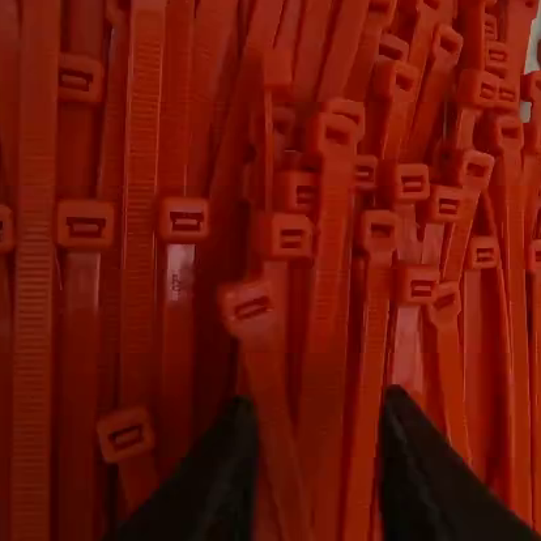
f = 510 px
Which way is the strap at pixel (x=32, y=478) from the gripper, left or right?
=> left
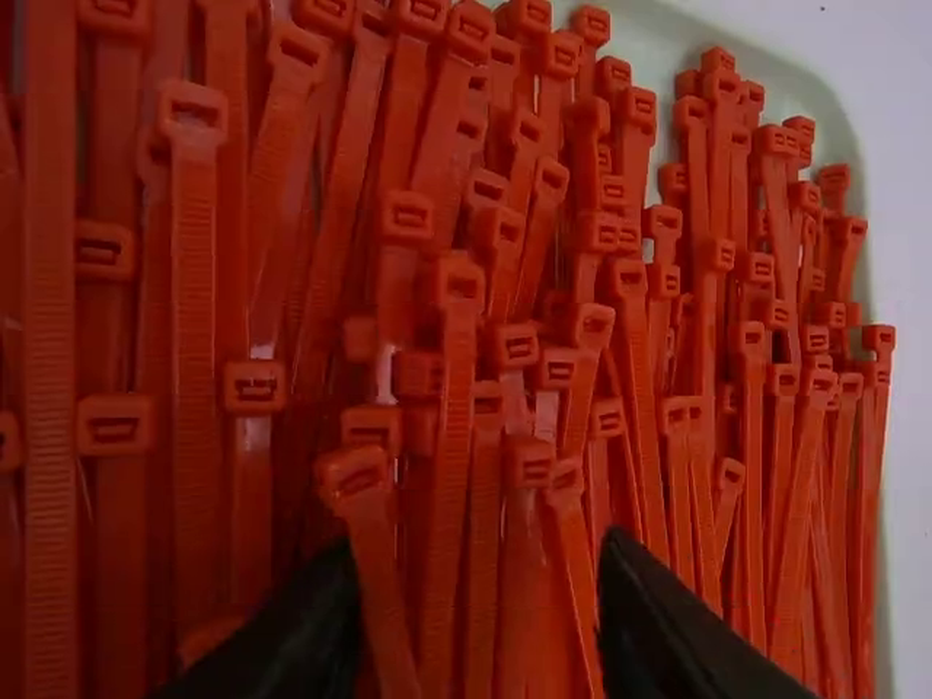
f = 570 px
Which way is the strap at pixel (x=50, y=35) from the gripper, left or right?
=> left
